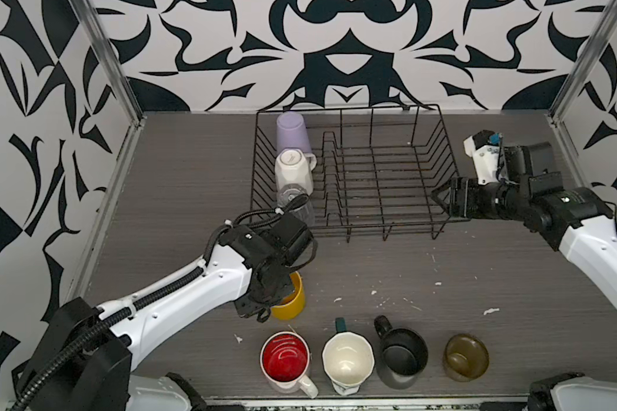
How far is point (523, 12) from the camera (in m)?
1.047
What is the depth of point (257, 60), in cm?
114.4
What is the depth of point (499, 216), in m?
0.692
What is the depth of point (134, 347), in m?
0.436
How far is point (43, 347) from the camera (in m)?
0.441
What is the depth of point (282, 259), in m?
0.671
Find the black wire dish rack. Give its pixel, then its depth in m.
(379, 171), 1.080 m
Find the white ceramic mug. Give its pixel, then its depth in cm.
(291, 165), 95.1 cm
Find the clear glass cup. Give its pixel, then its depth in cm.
(286, 193), 93.9 cm
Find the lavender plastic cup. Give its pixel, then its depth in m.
(292, 127), 0.995 m
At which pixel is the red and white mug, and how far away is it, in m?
(284, 355), 0.815 m
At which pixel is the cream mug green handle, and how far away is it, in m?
(349, 359), 0.810 m
